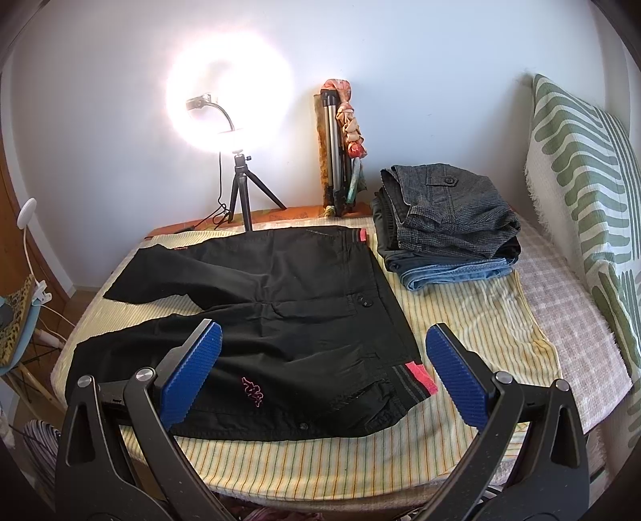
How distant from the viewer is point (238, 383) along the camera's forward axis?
22.5cm

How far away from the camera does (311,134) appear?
1.680 ft

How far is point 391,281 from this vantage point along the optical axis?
34.4cm

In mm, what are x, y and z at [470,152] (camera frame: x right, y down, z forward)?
(373, -252, 496)

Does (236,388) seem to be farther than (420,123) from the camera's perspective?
No

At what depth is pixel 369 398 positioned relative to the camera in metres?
0.181

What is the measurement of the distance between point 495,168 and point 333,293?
555 millimetres

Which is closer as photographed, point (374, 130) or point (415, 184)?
point (415, 184)

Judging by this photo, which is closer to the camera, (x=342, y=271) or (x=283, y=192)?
(x=342, y=271)

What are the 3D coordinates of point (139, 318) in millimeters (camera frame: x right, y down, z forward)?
(-324, 115, 347)

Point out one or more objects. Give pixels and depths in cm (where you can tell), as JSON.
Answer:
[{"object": "pink logo", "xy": [253, 391], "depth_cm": 21.8}, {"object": "green-patterned pillow", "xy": [581, 172]}, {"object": "lit ring light", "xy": [230, 100]}, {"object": "pants", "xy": [281, 321], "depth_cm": 29.7}, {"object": "folded tripod", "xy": [337, 152], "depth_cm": 46.8}]

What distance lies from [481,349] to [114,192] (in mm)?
1021

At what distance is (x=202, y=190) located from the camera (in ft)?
2.016

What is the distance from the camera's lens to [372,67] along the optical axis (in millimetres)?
411

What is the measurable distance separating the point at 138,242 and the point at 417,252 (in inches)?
35.30

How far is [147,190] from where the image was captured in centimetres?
61.2

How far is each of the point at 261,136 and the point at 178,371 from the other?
553 millimetres

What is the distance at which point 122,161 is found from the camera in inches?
21.57
